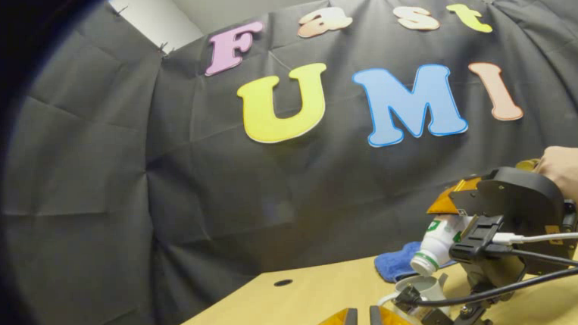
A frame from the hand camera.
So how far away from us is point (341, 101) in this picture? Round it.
79 cm.

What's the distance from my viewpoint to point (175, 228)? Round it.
87 cm.

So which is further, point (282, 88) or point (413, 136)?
Point (282, 88).

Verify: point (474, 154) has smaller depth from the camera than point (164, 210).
Yes.

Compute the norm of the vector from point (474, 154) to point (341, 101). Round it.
49 cm.

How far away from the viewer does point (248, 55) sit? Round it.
96 cm.

